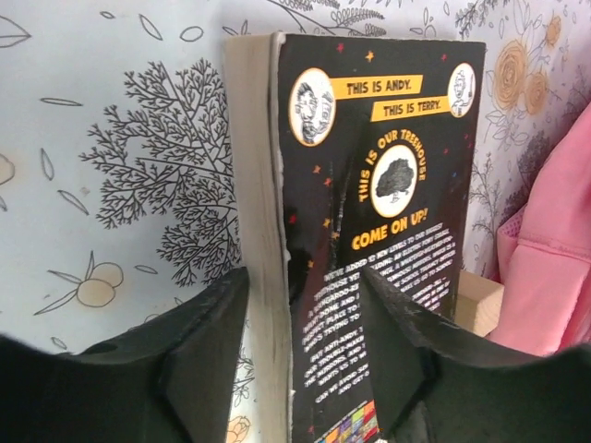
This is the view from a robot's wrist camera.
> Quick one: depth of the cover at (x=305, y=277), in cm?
14.1
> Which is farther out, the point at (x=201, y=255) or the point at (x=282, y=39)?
point at (x=201, y=255)
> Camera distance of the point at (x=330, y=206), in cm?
14.1
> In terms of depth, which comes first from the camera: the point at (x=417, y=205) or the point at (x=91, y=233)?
point at (x=91, y=233)
